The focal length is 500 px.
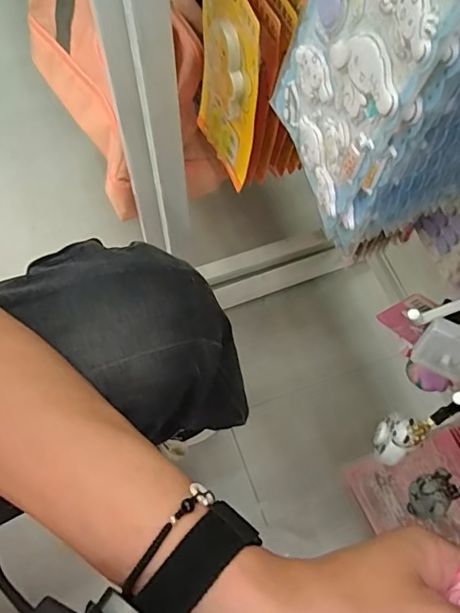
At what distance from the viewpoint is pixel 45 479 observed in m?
0.227

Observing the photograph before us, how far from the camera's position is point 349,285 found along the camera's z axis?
918 millimetres

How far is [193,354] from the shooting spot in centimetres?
31.3

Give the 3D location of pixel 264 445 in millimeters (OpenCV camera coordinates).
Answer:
(56, 234, 833)

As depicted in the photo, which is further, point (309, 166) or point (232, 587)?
point (309, 166)

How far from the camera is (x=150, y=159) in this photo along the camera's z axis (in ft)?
1.804

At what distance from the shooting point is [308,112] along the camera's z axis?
10.12 inches

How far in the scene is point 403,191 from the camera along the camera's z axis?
235mm

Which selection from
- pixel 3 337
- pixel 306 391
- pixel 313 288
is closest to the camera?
pixel 3 337

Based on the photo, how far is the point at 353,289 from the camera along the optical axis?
0.911m

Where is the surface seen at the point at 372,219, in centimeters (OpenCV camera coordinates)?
(7.0, -4.3, 25.0)

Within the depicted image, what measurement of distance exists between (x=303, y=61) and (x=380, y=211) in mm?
84

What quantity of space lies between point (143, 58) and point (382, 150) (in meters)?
0.326

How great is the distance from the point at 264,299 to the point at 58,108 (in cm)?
57.0

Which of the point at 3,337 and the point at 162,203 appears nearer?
the point at 3,337

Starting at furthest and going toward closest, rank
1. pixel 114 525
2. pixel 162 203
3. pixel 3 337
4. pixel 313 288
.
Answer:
1. pixel 313 288
2. pixel 162 203
3. pixel 3 337
4. pixel 114 525

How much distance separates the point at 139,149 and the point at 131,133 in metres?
0.018

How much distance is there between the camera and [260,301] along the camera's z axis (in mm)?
933

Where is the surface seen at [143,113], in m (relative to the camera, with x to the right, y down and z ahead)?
(-0.087, -0.193, 0.503)

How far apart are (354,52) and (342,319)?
71.5 centimetres

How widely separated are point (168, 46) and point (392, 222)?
28.5cm

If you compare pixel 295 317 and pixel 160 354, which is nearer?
pixel 160 354

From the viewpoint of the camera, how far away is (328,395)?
33.26 inches
